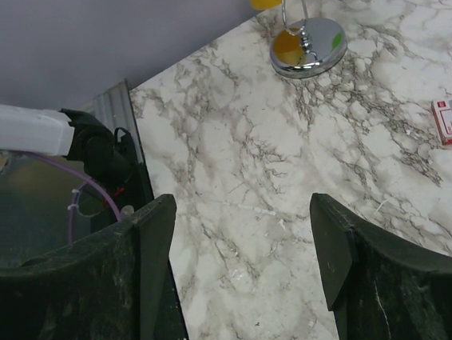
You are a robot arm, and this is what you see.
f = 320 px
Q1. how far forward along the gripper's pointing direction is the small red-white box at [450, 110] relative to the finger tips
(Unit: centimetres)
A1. roughly 23.8 centimetres

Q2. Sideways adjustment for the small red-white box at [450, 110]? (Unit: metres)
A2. 0.275 metres right

